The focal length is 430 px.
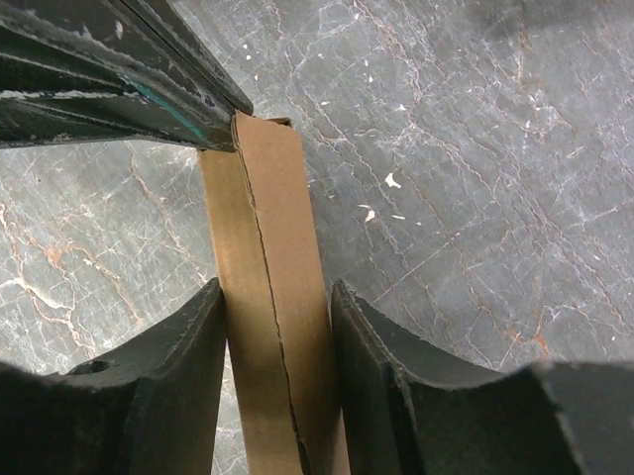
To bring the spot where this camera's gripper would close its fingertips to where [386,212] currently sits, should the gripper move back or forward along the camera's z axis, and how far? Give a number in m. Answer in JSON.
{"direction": "forward", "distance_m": 0.119}

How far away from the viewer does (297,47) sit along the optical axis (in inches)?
10.50

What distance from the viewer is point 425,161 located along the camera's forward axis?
270mm

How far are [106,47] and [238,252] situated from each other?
0.218 feet

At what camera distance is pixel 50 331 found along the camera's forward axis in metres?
0.25

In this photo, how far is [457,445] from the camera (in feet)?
0.15

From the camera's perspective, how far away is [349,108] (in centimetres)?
26.8

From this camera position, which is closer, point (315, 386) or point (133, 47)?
point (133, 47)

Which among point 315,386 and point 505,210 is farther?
point 505,210

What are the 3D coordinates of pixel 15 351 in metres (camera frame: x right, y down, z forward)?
(-0.189, 0.072, 0.252)

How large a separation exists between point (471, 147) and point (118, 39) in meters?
0.24

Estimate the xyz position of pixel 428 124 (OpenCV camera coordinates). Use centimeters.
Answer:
(6.8, -7.0, 27.1)

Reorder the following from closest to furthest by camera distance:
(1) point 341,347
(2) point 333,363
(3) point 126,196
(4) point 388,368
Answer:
1. (4) point 388,368
2. (1) point 341,347
3. (2) point 333,363
4. (3) point 126,196

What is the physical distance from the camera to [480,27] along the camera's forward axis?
0.899ft

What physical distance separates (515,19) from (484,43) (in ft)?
0.08

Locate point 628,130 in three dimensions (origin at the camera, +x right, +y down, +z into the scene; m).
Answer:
(0.192, -0.066, 0.278)

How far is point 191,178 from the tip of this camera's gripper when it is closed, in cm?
14.0

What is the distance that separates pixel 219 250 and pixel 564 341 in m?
0.24

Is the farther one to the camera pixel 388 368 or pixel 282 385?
pixel 282 385

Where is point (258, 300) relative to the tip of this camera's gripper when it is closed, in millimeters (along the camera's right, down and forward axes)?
(-4, 1, -25)

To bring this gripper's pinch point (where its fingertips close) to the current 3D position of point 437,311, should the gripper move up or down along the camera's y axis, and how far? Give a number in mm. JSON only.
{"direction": "down", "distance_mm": 28}

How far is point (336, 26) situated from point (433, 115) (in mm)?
82

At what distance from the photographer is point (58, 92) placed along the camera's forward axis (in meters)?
0.09

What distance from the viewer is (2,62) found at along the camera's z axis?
0.08 metres

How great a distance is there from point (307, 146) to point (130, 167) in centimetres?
11.1

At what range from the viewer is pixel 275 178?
125 mm

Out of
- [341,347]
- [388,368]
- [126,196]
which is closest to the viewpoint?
[388,368]
